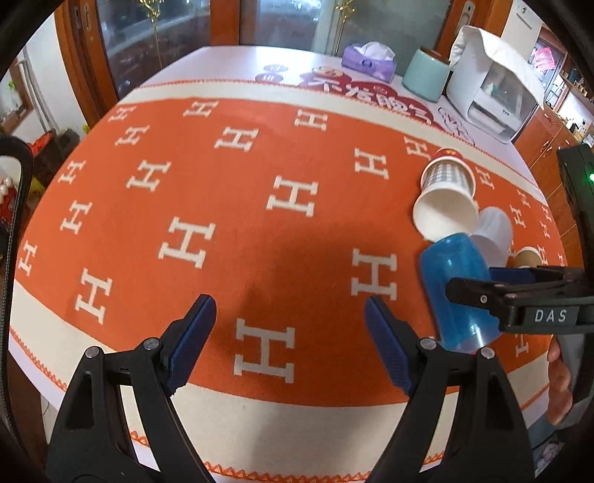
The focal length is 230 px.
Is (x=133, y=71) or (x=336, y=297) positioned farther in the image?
(x=133, y=71)

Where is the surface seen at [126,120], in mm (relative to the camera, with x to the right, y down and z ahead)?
(-282, -194, 278)

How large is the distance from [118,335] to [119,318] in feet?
0.049

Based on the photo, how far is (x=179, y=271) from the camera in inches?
6.92

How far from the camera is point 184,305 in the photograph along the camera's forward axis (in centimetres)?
16.3

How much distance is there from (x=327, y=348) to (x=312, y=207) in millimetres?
130

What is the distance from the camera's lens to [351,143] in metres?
0.281

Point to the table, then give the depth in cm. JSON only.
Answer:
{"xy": [230, 60], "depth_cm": 42.3}

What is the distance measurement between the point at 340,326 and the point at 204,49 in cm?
76.7

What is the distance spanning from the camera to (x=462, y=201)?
0.172 m

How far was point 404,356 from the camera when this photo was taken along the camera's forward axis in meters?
0.066

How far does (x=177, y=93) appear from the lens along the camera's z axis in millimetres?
321

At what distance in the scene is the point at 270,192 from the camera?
0.225 metres

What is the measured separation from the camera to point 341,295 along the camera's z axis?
0.182 metres

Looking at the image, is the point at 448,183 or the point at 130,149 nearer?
the point at 448,183

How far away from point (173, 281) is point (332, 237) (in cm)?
14.5

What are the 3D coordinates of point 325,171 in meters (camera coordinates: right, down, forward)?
(0.039, -0.070, 0.248)

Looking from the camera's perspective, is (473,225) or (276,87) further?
(276,87)
